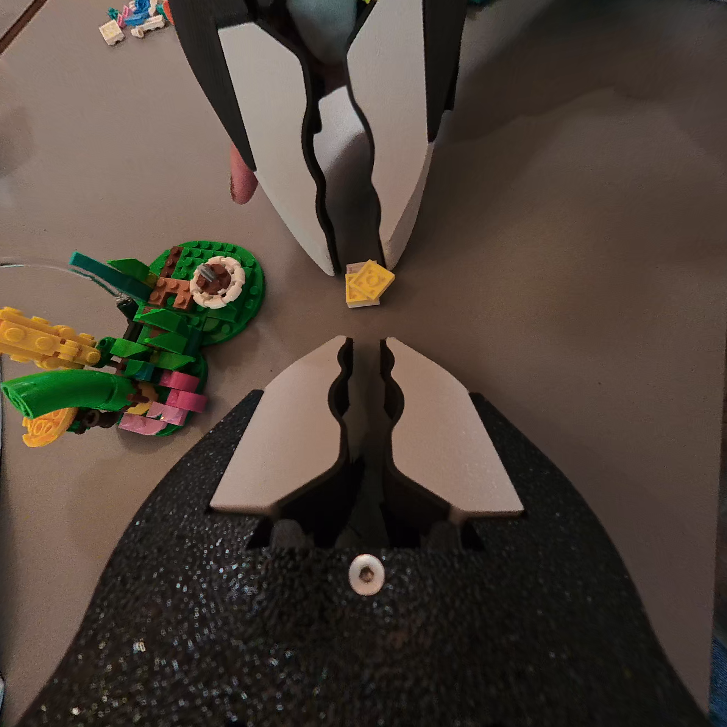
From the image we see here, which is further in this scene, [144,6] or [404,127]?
[144,6]

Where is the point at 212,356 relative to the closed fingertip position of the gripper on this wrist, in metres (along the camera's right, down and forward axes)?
(-0.081, 0.006, 0.019)

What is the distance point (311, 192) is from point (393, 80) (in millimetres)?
48

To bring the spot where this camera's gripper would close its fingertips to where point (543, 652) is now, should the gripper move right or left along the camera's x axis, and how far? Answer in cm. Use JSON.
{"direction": "right", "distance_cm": 2.4}

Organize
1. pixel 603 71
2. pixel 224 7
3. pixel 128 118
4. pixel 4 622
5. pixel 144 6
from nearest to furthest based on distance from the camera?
pixel 224 7
pixel 4 622
pixel 603 71
pixel 128 118
pixel 144 6

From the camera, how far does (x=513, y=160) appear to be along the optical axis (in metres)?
0.169

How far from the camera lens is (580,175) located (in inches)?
6.31

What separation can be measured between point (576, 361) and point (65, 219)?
0.324 metres

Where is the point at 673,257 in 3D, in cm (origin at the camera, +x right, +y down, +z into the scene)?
(14.3, -4.9, 14.0)

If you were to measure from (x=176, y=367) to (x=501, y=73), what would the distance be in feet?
0.841

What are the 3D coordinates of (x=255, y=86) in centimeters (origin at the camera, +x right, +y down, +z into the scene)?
(-3.9, -9.9, 11.0)

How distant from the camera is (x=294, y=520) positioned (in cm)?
6.6

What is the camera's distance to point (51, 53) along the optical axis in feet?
0.913

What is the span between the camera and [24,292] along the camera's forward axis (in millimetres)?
196

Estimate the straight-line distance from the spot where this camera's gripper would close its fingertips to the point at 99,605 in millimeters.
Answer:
115

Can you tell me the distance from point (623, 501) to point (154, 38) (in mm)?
454

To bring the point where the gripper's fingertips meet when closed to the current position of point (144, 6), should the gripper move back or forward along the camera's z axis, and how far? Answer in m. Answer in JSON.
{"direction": "forward", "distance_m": 0.121}

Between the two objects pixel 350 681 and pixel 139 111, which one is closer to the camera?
pixel 350 681

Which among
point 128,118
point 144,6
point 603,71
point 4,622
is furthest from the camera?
point 144,6

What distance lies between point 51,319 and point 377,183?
21.1 cm

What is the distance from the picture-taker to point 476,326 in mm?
145

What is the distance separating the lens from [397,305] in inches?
6.10

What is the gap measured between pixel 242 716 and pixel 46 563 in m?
0.178

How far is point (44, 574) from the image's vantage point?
0.464ft

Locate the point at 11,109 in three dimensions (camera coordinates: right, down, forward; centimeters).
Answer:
(-30.2, -21.7, 26.1)

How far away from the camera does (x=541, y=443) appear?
0.127 m
